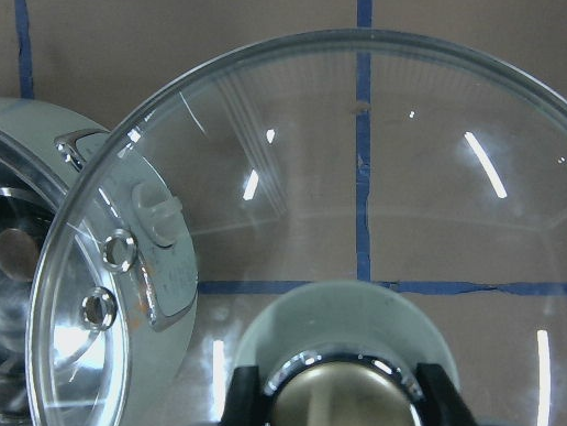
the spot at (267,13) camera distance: 35.0 cm
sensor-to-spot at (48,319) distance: 21.0 cm
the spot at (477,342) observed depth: 36.7 cm
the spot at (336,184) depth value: 35.9 cm
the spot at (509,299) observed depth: 35.9 cm
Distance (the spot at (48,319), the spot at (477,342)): 28.9 cm
